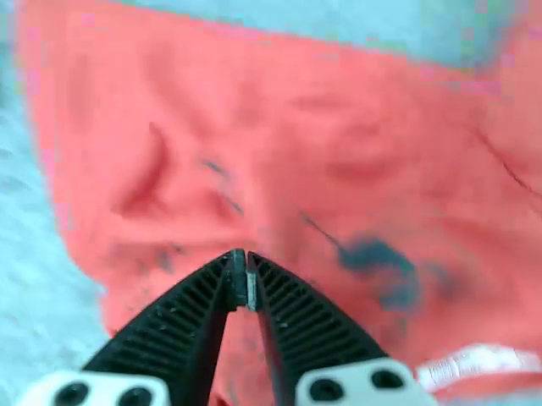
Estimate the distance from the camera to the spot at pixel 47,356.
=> Its depth is about 19.1 centimeters.
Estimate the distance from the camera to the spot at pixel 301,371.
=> Its depth is about 8.2 centimeters.
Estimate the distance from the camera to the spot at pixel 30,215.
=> Its depth is about 17.3 centimeters.
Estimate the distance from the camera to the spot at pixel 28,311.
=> Its depth is about 18.4 centimeters.
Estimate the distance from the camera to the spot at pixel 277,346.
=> Its depth is about 8.9 centimeters.
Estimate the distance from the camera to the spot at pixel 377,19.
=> Its depth is about 16.5 centimeters.
